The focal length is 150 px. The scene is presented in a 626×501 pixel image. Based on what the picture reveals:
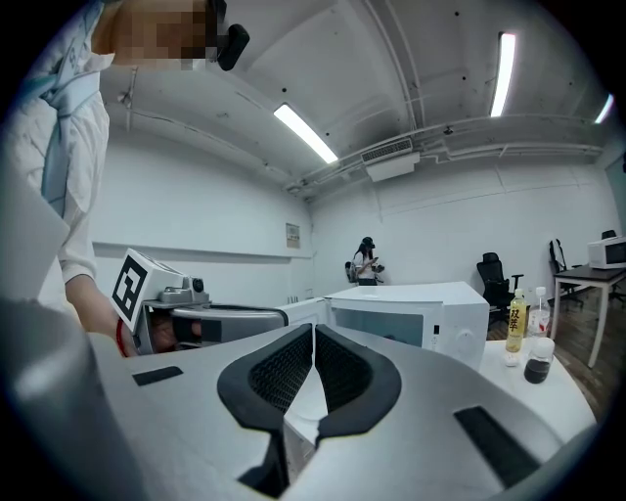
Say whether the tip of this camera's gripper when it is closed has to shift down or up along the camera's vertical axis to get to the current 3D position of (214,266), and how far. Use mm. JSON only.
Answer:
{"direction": "down", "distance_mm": 180}

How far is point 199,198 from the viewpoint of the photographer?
1.790 metres

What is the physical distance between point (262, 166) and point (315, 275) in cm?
270.1

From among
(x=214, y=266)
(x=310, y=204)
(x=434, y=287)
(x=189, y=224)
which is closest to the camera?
(x=434, y=287)

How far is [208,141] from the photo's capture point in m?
1.681

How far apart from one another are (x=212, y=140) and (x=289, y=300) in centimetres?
325.3

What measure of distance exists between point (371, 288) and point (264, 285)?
239.7 centimetres

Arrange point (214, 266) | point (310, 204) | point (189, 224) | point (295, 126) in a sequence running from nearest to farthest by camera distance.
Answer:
1. point (295, 126)
2. point (189, 224)
3. point (214, 266)
4. point (310, 204)

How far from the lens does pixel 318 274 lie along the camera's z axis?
365.1cm

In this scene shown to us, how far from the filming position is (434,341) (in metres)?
0.253

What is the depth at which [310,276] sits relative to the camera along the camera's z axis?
12.034 ft

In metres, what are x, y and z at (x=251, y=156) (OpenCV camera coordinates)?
(-1.036, -1.581, 2.099)

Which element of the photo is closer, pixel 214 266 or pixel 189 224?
pixel 189 224

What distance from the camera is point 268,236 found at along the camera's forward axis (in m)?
2.765

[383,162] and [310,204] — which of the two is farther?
[310,204]

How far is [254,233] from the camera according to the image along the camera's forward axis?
2.532 metres

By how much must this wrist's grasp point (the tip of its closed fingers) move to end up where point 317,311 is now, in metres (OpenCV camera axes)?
(0.017, 0.136, 0.335)

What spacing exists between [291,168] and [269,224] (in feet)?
4.135

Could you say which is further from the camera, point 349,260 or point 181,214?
point 349,260

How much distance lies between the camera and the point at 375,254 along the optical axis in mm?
2937

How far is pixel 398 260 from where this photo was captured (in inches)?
105.42

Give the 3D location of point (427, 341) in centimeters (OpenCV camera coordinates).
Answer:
(26.8, 21.2, 26.5)

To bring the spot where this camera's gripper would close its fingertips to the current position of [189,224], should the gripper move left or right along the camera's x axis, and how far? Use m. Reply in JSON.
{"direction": "left", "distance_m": 1.729}

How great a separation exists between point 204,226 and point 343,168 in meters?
2.700

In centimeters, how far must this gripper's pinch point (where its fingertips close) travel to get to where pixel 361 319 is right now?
62.6

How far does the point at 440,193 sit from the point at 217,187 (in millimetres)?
4001

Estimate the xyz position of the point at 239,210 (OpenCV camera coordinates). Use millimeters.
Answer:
(-1281, -688, 2315)
